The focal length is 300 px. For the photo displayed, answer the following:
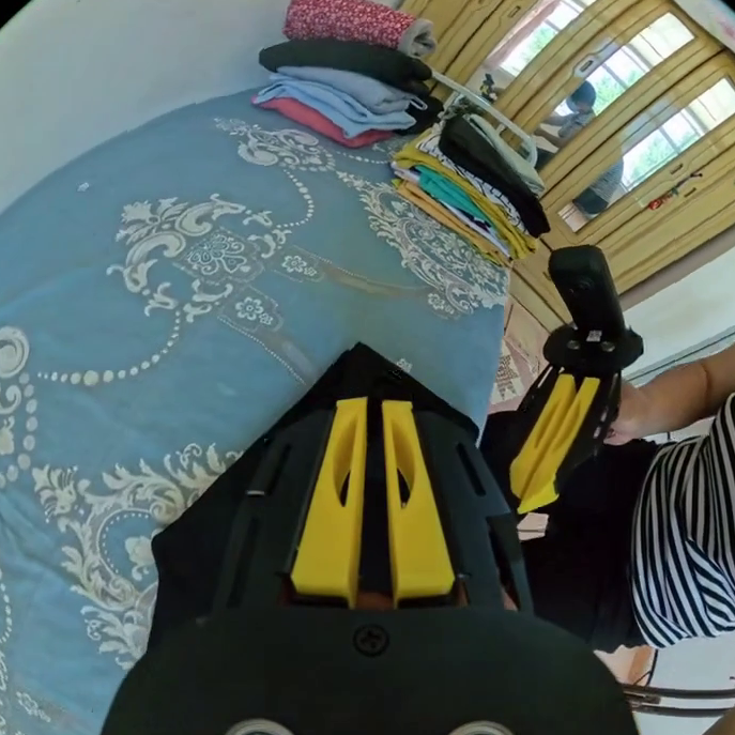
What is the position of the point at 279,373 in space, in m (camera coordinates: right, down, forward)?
(-0.116, 0.006, 0.389)

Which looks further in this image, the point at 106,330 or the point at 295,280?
the point at 295,280

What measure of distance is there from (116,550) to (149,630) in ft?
0.32

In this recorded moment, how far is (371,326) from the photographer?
0.48 m

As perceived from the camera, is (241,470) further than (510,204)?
No

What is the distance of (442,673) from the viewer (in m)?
0.03

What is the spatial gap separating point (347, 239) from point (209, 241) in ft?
0.81

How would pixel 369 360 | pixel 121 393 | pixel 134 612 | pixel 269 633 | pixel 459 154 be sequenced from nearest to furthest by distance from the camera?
pixel 269 633 < pixel 134 612 < pixel 121 393 < pixel 369 360 < pixel 459 154

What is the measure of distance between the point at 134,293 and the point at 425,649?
48.2cm

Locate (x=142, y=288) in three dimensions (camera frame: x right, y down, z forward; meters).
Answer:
(-0.314, -0.123, 0.353)

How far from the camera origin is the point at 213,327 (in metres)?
0.38

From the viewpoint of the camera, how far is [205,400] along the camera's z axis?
1.097ft

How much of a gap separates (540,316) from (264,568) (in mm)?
2233

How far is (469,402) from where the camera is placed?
0.50 m

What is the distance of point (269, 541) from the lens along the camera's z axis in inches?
2.53

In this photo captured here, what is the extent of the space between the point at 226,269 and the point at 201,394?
0.20m

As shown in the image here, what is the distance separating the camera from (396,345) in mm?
488

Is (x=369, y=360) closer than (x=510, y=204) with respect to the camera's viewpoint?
Yes

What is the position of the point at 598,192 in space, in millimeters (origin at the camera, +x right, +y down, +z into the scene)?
(1215, -999, 1196)

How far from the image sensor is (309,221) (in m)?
0.53

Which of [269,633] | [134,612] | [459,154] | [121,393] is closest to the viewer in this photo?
[269,633]

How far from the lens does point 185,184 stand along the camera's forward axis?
1.503ft

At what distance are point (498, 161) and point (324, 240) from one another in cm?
51.6
